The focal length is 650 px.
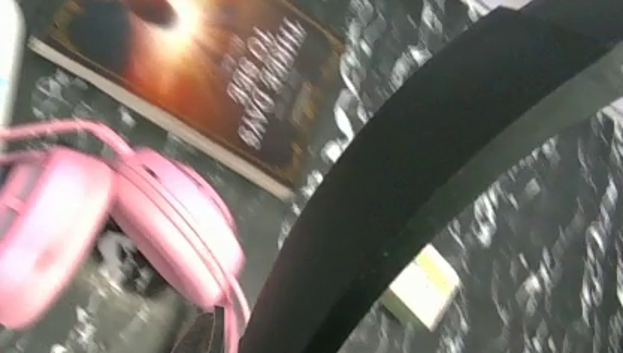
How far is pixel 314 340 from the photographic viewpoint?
0.068m

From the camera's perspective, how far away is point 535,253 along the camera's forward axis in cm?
65.4

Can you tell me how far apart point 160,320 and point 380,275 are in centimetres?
40.0

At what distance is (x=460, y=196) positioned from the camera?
6.4 cm

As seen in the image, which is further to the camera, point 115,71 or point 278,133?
point 278,133

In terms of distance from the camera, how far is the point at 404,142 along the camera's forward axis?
73mm

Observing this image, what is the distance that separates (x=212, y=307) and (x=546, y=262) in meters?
0.390

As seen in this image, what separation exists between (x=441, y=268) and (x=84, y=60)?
1.050 feet

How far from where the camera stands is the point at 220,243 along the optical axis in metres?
0.370

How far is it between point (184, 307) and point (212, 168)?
104 millimetres

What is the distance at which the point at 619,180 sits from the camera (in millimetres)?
738

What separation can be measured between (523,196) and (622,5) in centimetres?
61.2

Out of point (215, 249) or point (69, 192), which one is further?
point (215, 249)

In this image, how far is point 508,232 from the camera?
0.636 meters

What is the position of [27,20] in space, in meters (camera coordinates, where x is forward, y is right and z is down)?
(0.414, -0.185, -0.102)

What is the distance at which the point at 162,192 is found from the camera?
352mm

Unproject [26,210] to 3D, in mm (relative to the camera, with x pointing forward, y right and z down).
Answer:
(310, -143, 16)

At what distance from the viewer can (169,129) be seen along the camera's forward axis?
45.5 centimetres

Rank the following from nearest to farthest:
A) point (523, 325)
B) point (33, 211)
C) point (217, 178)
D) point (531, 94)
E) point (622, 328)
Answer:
point (531, 94) < point (33, 211) < point (217, 178) < point (523, 325) < point (622, 328)

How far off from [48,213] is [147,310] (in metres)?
0.143

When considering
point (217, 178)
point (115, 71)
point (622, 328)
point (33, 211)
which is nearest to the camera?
point (33, 211)

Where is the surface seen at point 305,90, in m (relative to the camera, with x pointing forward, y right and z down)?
(0.519, -0.006, -0.066)
